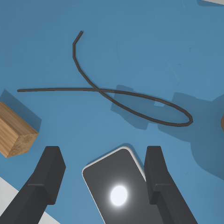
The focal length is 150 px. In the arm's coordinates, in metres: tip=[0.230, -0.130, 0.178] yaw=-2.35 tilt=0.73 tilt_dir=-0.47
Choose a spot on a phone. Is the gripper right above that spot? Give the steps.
Phone: pixel (120, 189)
Spot straight below the gripper: (126, 141)
Offset right in the image ≈ -0.005 m
Offset up in the image ≈ -0.056 m
Image right, in the arm's axes = (cos(yaw), sin(yaw)) = (cos(-2.35), sin(-2.35)) = (-0.703, -0.711)
Image up, in the arm's axes = (-sin(yaw), cos(yaw)) = (0.711, -0.703)
Move = offset right × image right + offset up × image up = -0.005 × (-0.703, -0.711) + (-0.056) × (0.711, -0.703) = (-0.036, 0.043) m
Target = tip + move = (0.230, -0.130) + (-0.036, 0.043) = (0.194, -0.087) m
Length of the move = √((-0.036)² + 0.043²) = 0.056 m
Lined up (within 0.02 m)? 0.056 ≥ 0.02, so no
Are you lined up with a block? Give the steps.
Block: pixel (3, 128)
Spot straight below the gripper: (126, 141)
Offset right in the image ≈ -0.161 m
Offset up in the image ≈ 0.018 m
Image right, in the arm's axes = (cos(yaw), sin(yaw)) = (cos(-2.35), sin(-2.35)) = (-0.703, -0.711)
Image up, in the arm's axes = (-sin(yaw), cos(yaw)) = (0.711, -0.703)
Move = offset right × image right + offset up × image up = -0.161 × (-0.703, -0.711) + 0.018 × (0.711, -0.703) = (0.126, 0.102) m
Target = tip + move = (0.230, -0.130) + (0.126, 0.102) = (0.356, -0.028) m
Length of the move = √(0.126² + 0.102²) = 0.162 m
Lined up (within 0.02 m)? 0.162 ≥ 0.02, so no
